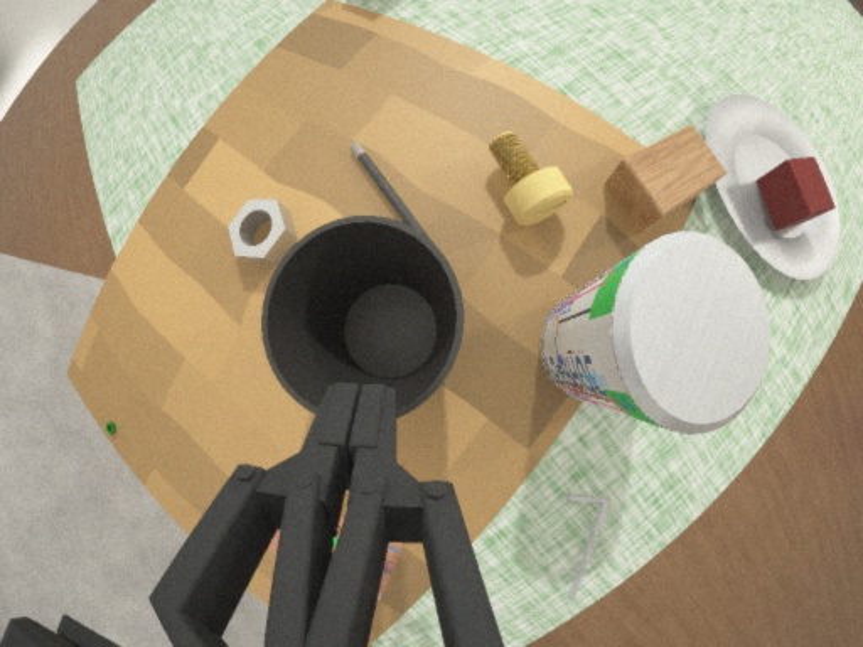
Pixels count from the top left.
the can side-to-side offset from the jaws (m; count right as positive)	0.09
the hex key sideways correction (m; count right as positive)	0.12
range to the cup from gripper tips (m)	0.12
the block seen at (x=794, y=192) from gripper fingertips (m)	0.31
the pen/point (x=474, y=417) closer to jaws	point (x=474, y=417)
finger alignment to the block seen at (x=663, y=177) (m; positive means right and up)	(0.15, 0.06)
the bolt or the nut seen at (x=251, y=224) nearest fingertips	bolt
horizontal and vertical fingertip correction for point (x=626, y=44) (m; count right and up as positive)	(0.18, 0.16)
